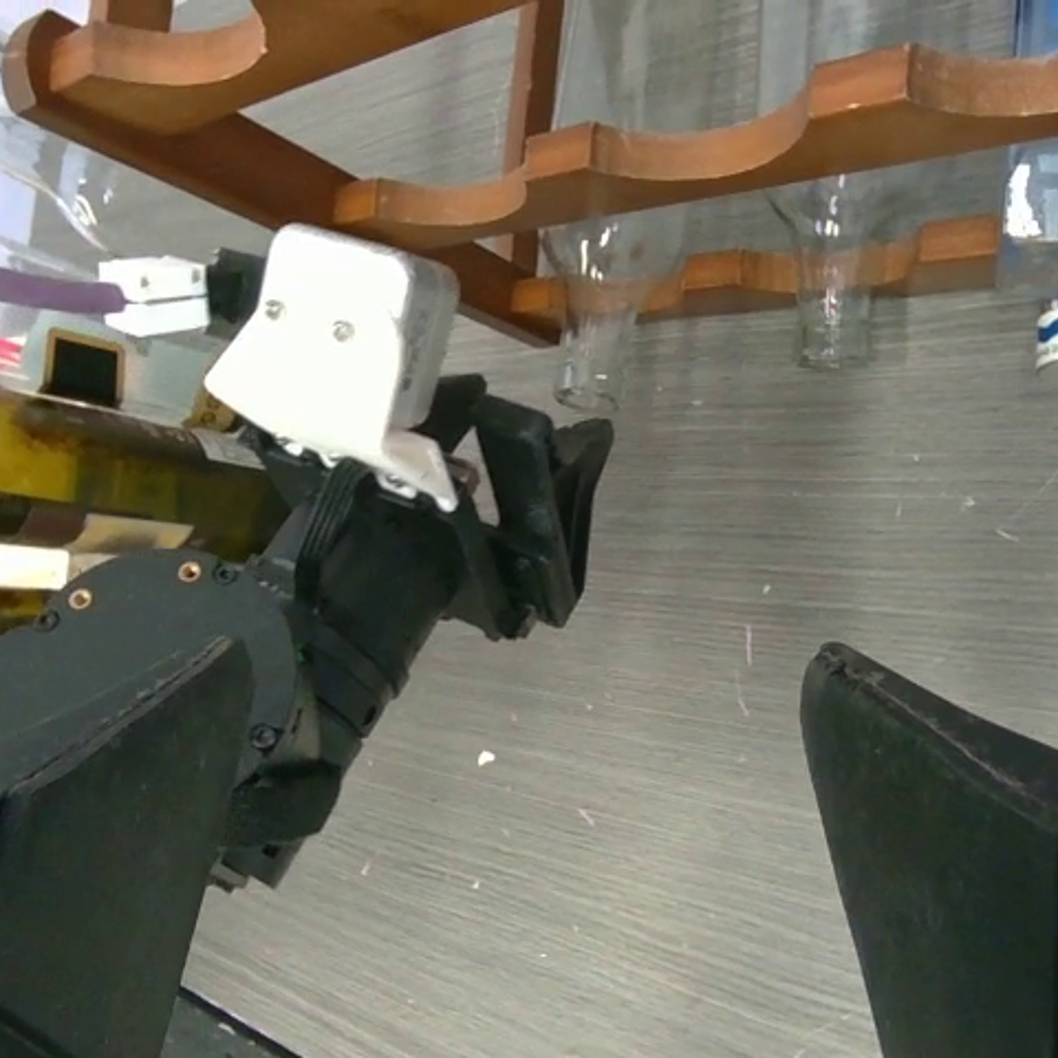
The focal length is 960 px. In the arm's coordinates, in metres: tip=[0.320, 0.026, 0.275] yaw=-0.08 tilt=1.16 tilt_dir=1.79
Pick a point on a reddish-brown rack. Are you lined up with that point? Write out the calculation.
Reddish-brown rack: pixel (131, 87)
Where the gripper would land if lowered vertically: (923, 696)
Error right in the picture ≈ -0.142 m
Error up in the picture ≈ 0.167 m
Picture right, in the arm's axes = (cos(yaw), sin(yaw)) = (cos(-0.08), sin(-0.08)) = (0.997, -0.080)
Picture up, in the arm's axes = (-sin(yaw), cos(yaw)) = (0.080, 0.997)
Move = error right × picture right + error up × picture up = -0.142 × (0.997, -0.080) + 0.167 × (0.080, 0.997) = (-0.128, 0.178) m
Target = tip + move = (0.320, 0.026) + (-0.128, 0.178) = (0.192, 0.204) m
Distance to move = √((-0.128)² + 0.178²) = 0.219 m
Lined up (within 0.02 m)? 0.219 ≥ 0.02, so no
